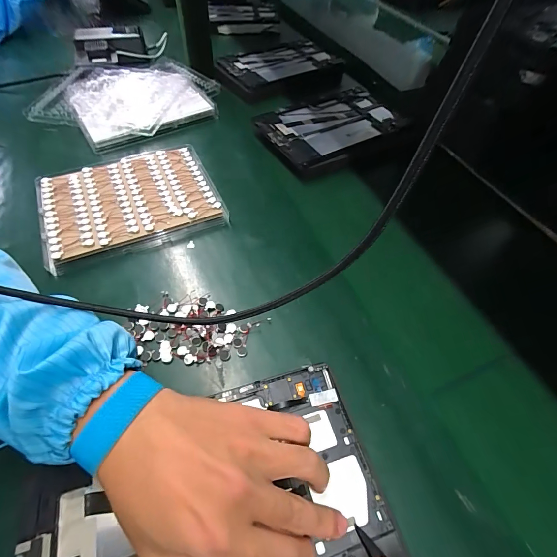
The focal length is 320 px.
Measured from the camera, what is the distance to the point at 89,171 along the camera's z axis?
44.0 cm

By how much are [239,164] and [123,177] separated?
0.169m

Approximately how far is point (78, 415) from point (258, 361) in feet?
0.543

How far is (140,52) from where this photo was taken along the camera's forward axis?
0.682m

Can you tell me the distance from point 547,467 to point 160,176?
52.4 centimetres

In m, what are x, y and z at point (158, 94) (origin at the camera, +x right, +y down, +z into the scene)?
(-0.204, -0.312, 0.549)

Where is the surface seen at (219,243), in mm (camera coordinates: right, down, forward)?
(-74, -43, 404)

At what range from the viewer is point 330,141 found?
0.539 m

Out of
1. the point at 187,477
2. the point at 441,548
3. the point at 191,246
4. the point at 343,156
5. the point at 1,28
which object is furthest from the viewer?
the point at 1,28

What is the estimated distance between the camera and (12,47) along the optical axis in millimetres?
784

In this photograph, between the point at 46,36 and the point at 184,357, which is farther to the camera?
the point at 46,36

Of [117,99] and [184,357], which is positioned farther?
[117,99]

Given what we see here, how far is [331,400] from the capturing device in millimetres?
270

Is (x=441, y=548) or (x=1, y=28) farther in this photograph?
(x=1, y=28)

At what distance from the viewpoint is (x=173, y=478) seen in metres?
0.164

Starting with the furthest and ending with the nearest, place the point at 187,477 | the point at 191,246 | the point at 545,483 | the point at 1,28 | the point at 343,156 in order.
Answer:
the point at 1,28
the point at 343,156
the point at 191,246
the point at 545,483
the point at 187,477

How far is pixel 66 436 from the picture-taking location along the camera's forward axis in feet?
0.569

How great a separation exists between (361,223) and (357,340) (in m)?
0.198

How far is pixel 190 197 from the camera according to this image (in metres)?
0.420

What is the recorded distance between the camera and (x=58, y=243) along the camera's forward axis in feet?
1.198

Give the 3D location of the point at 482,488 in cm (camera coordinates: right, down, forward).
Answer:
(16.6, 17.0, 26.2)

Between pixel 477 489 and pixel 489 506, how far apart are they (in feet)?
0.041

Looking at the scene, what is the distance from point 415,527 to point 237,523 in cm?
16.4
